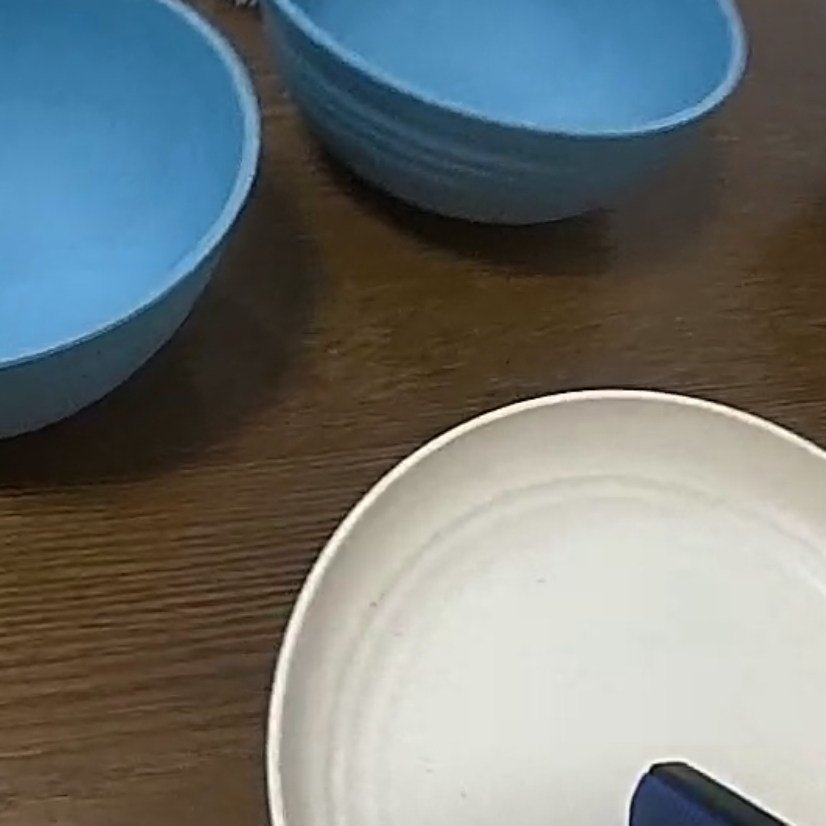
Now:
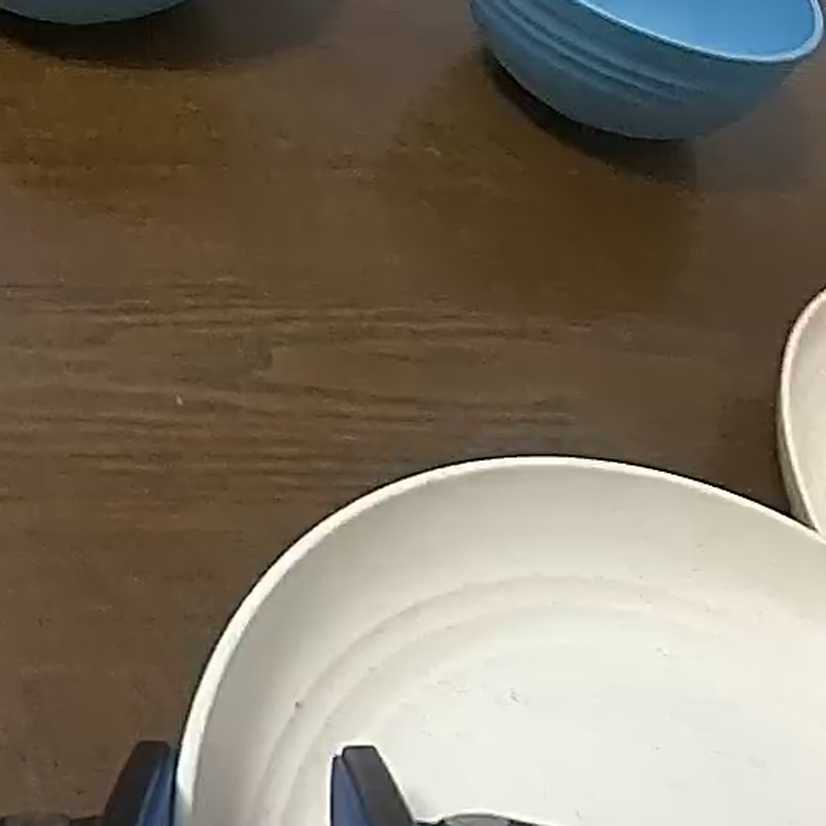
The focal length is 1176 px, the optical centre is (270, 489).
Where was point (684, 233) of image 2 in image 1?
out of view
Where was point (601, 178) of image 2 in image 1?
out of view
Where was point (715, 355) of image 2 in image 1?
out of view
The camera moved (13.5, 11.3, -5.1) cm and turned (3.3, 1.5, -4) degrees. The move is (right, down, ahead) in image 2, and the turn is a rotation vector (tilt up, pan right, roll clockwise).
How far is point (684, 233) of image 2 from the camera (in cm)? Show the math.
In image 1: out of view, so can't triangulate
Depth ≈ 40.5 cm
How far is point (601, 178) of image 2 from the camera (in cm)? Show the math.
In image 1: out of view, so can't triangulate
Depth ≈ 41.4 cm
